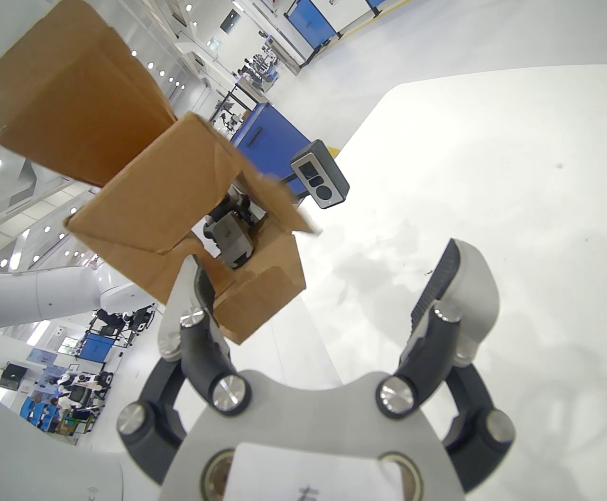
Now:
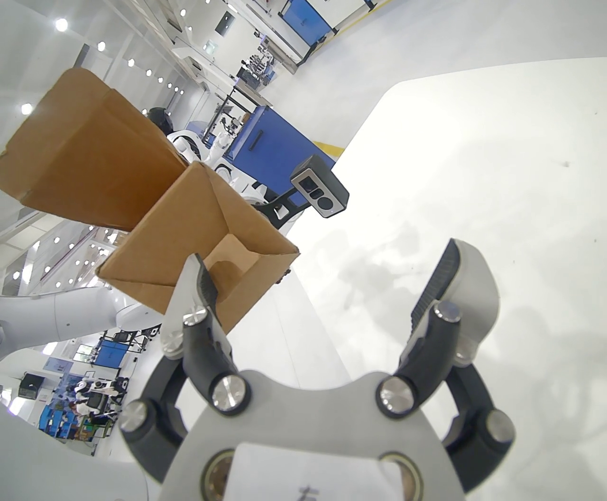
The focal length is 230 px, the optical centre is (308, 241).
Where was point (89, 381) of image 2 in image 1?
[73, 374]
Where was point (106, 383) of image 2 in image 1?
[90, 377]
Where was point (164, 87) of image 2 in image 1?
[165, 80]
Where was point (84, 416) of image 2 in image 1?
[66, 410]
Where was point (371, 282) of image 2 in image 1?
[366, 278]
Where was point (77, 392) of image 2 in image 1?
[59, 384]
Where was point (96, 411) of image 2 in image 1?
[79, 405]
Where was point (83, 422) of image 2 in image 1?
[65, 416]
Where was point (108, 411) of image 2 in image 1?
[91, 406]
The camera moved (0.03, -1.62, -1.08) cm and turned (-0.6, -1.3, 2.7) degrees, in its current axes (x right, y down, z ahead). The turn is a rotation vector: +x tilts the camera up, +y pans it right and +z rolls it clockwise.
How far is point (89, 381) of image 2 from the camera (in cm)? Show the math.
Same point in image 1: (73, 374)
Lens distortion: too large to triangulate
Estimated depth ≈ 405.8 cm
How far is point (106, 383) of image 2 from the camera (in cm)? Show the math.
Same point in image 1: (90, 377)
Lens distortion: too large to triangulate
Estimated depth ≈ 419.5 cm
